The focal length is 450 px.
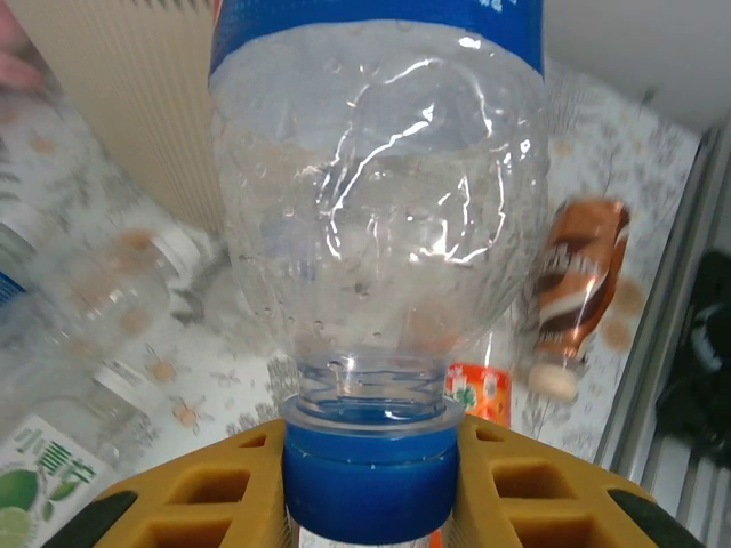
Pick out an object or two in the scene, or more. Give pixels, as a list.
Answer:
- clear plastic bottle [377, 207]

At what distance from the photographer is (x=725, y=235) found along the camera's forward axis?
448mm

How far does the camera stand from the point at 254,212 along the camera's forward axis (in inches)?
3.08

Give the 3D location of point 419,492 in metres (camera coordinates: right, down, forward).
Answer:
(0.009, 0.034, 0.069)

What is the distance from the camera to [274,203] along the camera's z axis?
0.250 ft

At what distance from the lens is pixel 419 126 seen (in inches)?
2.88

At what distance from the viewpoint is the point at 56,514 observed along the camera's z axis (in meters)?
0.229

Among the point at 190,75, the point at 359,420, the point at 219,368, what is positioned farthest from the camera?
the point at 219,368

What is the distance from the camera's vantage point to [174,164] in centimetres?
29.5

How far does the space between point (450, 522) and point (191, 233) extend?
1.079 feet

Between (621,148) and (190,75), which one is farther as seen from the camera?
(621,148)

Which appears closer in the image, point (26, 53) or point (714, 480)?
point (714, 480)

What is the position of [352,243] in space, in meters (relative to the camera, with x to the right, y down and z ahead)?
(-0.001, -0.005, 0.072)

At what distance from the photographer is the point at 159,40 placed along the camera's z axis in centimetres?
20.7

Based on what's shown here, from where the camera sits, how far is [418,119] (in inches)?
2.87

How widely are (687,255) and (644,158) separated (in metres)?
0.118

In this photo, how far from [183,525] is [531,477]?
0.171 feet

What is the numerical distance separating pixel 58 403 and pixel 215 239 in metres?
0.156
